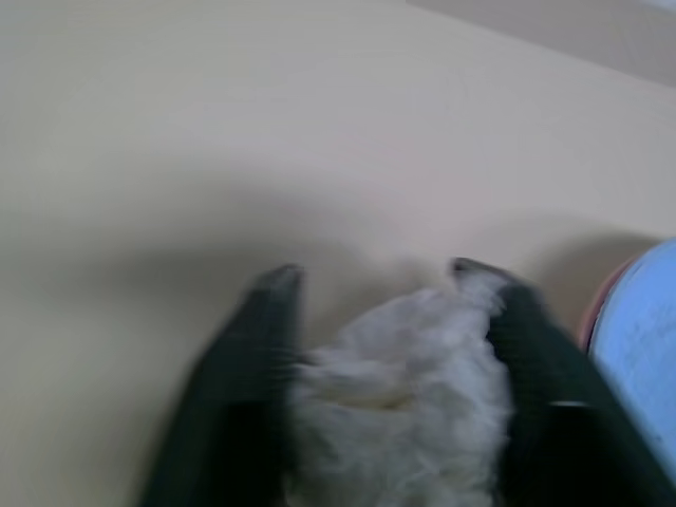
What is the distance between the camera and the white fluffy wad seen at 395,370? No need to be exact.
7 centimetres

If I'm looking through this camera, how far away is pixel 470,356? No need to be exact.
7 centimetres

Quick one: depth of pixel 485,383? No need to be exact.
6 centimetres

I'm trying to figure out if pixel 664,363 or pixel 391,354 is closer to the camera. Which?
Pixel 391,354

